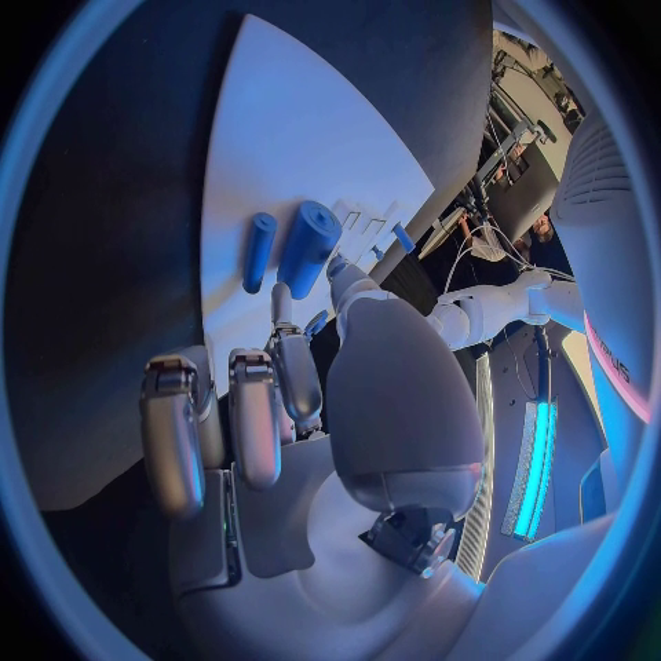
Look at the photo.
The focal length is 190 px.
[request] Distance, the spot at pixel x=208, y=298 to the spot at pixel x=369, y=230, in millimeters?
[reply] 158 millimeters
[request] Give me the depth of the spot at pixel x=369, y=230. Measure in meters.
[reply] Roughly 0.179 meters from the viewpoint.
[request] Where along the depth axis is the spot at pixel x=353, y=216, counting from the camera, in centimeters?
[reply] 14.9 centimeters, roughly.
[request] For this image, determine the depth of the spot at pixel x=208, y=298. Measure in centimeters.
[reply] I'd say 11.5 centimeters.
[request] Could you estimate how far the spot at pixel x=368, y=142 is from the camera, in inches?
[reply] I'd estimate 4.2 inches.
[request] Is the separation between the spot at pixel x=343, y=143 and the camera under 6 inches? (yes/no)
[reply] Yes.
